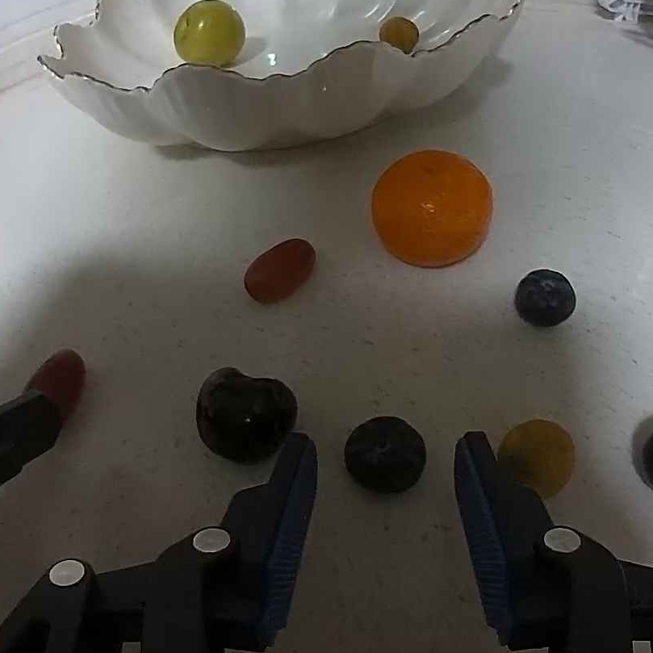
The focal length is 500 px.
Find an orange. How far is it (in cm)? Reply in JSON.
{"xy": [433, 203], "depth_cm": 17.1}
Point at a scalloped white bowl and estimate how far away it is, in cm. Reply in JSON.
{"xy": [312, 72], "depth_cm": 16.7}
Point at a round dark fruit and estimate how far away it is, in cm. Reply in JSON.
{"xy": [245, 418], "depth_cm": 12.9}
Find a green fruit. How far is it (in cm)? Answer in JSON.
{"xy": [209, 28], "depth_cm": 26.2}
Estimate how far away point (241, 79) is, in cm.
16.3
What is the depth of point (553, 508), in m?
0.13
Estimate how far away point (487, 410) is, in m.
0.15
